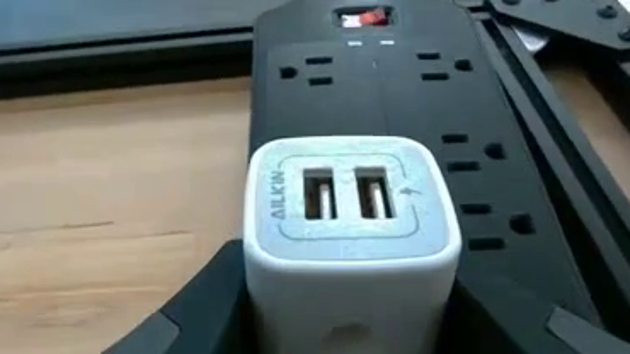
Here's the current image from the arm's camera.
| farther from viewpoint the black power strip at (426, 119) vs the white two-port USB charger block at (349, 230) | black power strip |
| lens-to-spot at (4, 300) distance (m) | 0.196 |
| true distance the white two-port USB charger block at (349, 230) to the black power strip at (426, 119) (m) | 0.121 |
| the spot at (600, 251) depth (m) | 0.170 |
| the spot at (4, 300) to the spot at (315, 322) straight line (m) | 0.161 |
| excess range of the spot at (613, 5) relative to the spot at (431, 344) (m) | 0.185 |
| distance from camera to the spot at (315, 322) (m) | 0.084 |
